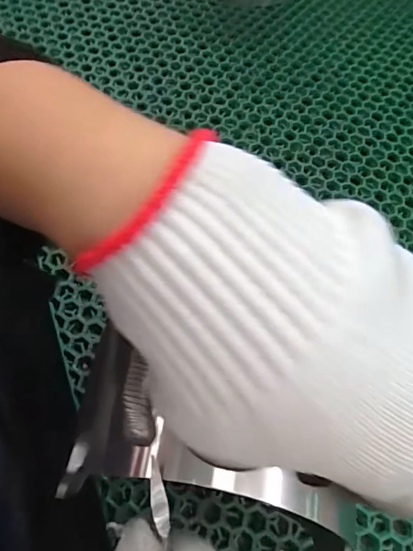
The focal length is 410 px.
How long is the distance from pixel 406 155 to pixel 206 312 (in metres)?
0.314

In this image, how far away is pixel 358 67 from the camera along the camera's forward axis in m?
0.379

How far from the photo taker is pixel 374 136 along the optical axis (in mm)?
349

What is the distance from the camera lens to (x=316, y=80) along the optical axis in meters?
0.362

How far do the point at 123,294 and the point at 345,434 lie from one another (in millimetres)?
65

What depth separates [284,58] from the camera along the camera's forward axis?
14.51 inches

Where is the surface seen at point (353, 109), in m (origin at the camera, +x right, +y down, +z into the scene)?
(0.119, -0.140, 0.357)

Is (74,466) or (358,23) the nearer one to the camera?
(74,466)

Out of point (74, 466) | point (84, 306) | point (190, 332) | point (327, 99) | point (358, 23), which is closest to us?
point (190, 332)

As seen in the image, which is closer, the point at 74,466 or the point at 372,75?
the point at 74,466

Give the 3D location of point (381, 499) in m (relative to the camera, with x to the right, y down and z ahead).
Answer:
(0.047, 0.062, 0.121)

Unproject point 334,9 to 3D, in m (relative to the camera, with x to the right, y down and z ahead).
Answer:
(0.118, -0.256, 0.406)

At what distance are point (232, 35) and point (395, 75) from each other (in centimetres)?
14.8

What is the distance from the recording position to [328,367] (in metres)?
0.099

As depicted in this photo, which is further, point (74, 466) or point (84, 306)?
point (84, 306)

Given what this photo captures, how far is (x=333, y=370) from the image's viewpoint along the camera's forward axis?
0.100 m

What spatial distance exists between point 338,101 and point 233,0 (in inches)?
5.66

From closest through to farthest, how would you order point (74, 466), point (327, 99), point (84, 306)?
point (74, 466), point (84, 306), point (327, 99)

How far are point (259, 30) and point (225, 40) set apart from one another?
36 millimetres

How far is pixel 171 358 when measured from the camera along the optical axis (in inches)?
3.95

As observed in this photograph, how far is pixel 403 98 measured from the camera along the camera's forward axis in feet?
1.221

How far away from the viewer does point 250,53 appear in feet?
1.190

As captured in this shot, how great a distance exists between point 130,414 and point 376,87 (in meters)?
0.359
